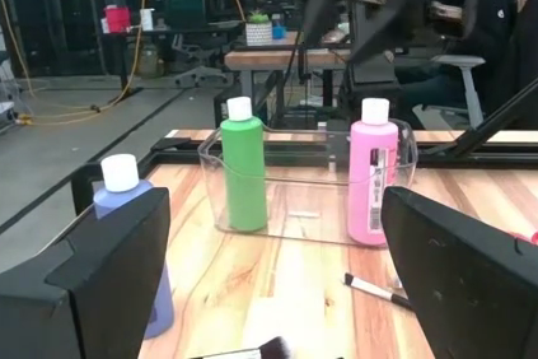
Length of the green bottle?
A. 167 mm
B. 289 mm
A. 167 mm
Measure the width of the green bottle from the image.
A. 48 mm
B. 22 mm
A. 48 mm
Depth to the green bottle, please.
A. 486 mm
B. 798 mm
A. 486 mm
